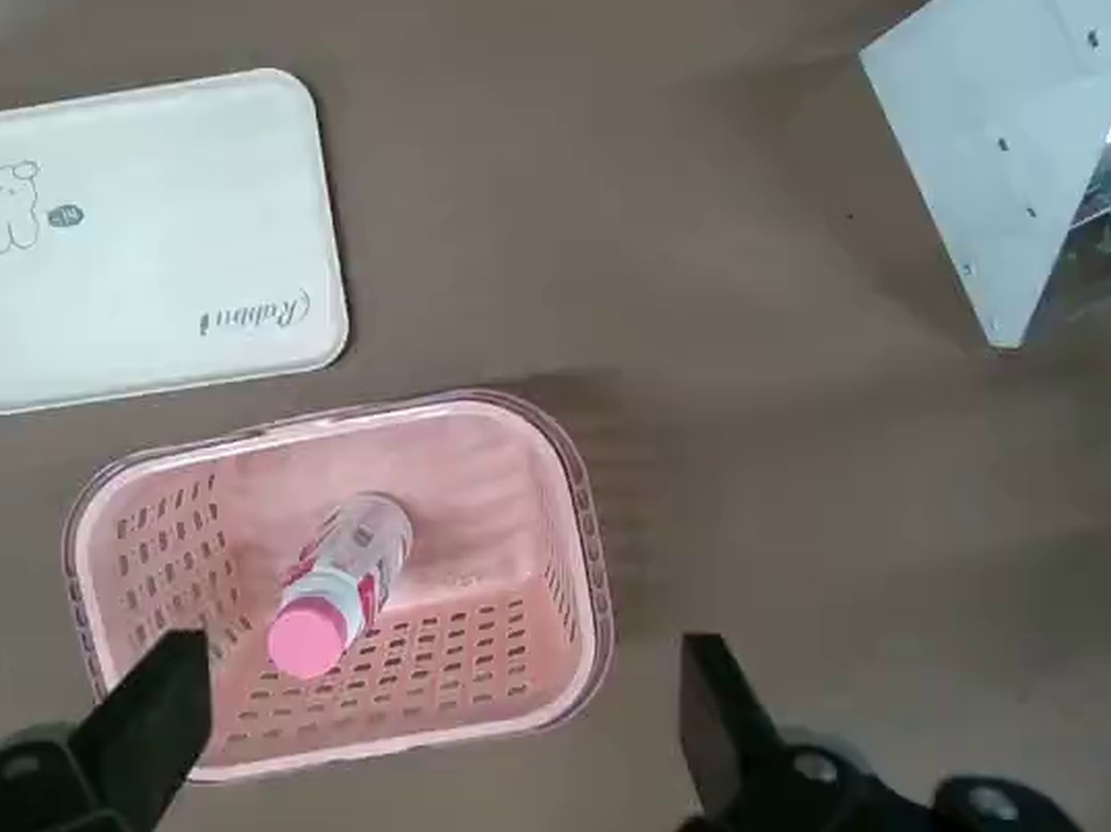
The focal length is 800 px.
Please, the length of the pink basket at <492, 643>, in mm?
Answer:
approx. 296 mm
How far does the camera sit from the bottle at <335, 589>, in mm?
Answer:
approx. 443 mm
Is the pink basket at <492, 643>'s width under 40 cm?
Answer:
yes
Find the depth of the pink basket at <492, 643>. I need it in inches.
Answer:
approx. 21.5 in
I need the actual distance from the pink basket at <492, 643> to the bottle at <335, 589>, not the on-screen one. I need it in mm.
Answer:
approx. 148 mm
